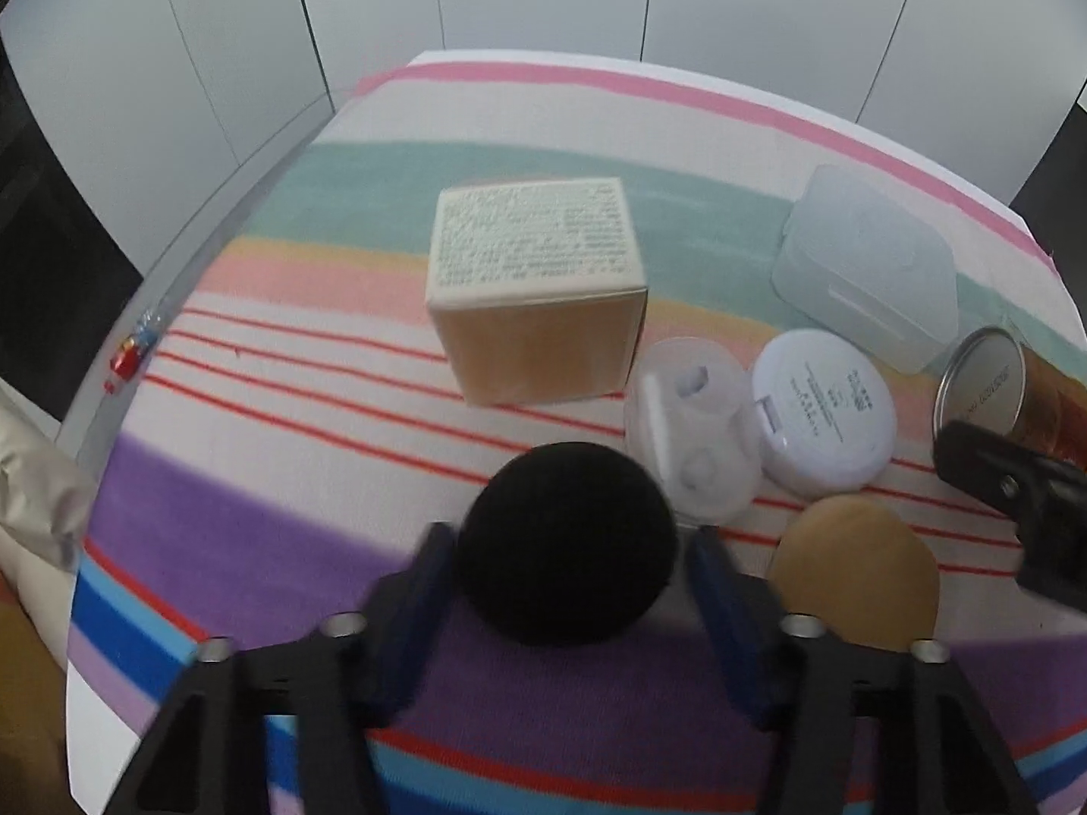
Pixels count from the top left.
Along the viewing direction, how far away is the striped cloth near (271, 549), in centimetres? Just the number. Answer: 12.1
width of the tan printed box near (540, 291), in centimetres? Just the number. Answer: 5.0
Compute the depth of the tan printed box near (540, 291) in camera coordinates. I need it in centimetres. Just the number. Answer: 10.0
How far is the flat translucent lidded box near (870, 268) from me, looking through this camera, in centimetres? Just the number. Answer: 14.4
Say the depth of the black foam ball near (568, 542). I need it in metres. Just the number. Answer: 0.106
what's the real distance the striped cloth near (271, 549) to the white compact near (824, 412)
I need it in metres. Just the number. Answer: 0.178
